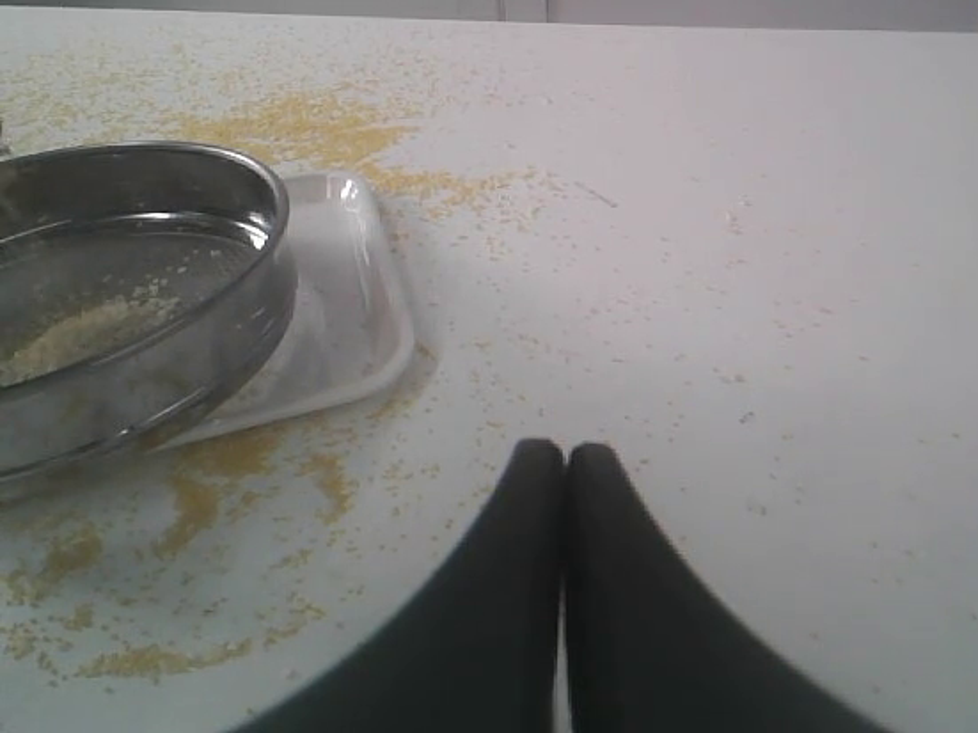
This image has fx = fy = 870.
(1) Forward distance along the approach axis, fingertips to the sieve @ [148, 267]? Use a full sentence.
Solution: Measured along the approach axis, the fingertips are short of the sieve @ [148, 267] by 31.2cm.
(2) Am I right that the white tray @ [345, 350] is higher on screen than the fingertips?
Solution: Yes.
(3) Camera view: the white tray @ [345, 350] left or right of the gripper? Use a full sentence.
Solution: With respect to the fingers, the white tray @ [345, 350] is located on the left.
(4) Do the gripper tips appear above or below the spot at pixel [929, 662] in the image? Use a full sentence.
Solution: In the image, the gripper tips are above the spot at pixel [929, 662].
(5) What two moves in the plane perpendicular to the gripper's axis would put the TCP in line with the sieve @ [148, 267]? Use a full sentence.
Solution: To center the sieve @ [148, 267] on the tool axis, the gripper moves 20.4cm left and 7.9cm down.
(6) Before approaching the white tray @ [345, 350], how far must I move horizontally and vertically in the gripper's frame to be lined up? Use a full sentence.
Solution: The sideways and vertical offset from the gripper's axis to the white tray @ [345, 350] is 9.5cm left and 9.7cm down.
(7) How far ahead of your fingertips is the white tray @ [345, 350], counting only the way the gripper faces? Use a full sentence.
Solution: The approach-axis offset between the TCP and the white tray @ [345, 350] is 25.3cm.
